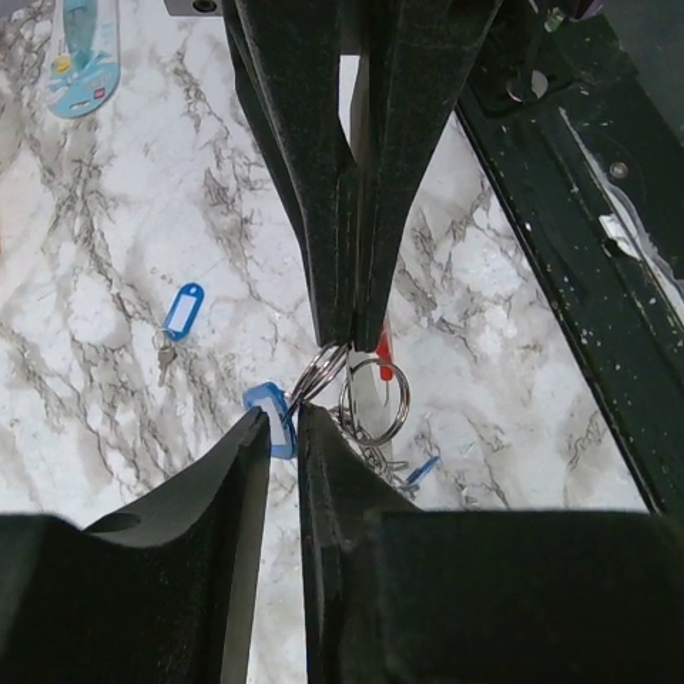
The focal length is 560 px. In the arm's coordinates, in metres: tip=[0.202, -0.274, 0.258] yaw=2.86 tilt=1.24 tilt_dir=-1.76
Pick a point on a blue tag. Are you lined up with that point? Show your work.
Blue tag: at (190, 295)
Going straight down, the gripper lands at: (388, 500)
Gap right in the image ~ -0.147 m
Gap up in the image ~ 0.160 m
Image right, in the arm's axes = (cos(yaw), sin(yaw)) = (cos(2.86), sin(2.86)) = (-0.961, 0.278)
Image up, in the arm's axes = (-sin(yaw), cos(yaw)) = (-0.278, -0.961)
Move = gap right * image right + gap up * image up = -0.147 * (-0.961, 0.278) + 0.160 * (-0.278, -0.961) = (0.097, -0.195) m
Target = tip + move = (0.202, -0.274) + (0.097, -0.195) = (0.299, -0.469) m
Distance to move = sqrt(0.097**2 + (-0.195)**2) = 0.218 m
Lined up (within 0.02 m)? 0.218 >= 0.02, so no
